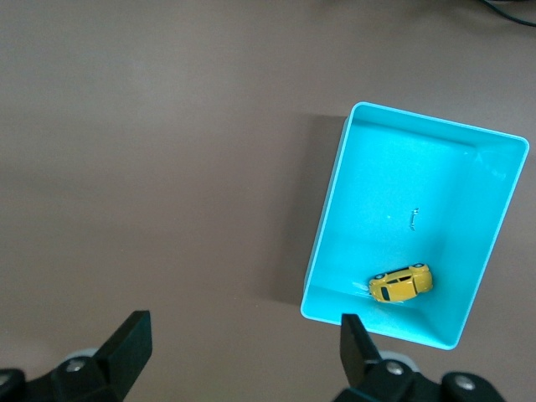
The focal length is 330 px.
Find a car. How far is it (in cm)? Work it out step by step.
Pixel: (402, 283)
Opposite edges: (370, 294), (431, 277)
Size in the image = √((431 − 370)² + (294 − 277)²) = 63 px
True size ≈ 10.6 cm
Distance from the camera = focal length × true size ÷ size in the image = 330 × 10.6 ÷ 63 = 55.5 cm
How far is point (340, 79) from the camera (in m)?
0.522
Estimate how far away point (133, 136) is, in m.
0.556
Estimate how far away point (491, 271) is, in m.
0.561
